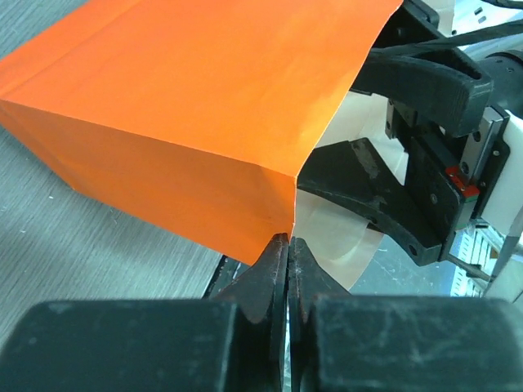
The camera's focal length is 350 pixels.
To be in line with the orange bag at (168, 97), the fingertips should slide 2.1 inches left.
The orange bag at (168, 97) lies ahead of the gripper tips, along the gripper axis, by 2.2 inches.
